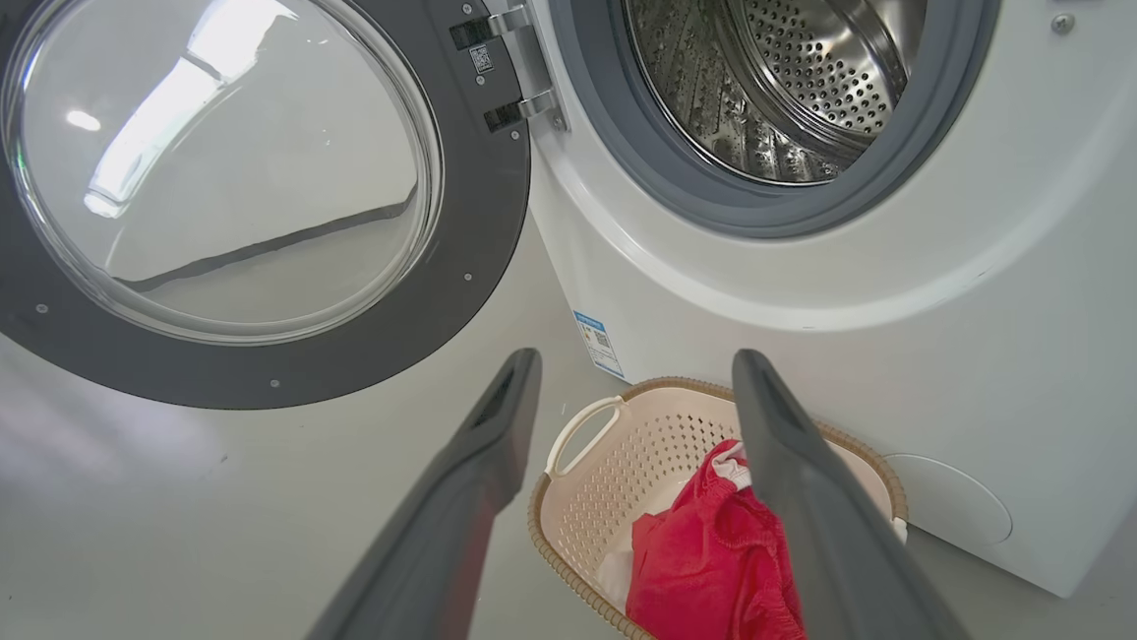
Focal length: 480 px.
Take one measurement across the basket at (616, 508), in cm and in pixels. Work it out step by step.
True size ≈ 23.1 cm
Opposite edges: (578, 595), (674, 378)
Size in pixels = sqrt((674 - 578)^2 + (595 - 378)^2) = 237 px
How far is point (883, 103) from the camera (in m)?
0.613
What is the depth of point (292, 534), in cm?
68.0
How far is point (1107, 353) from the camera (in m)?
0.252
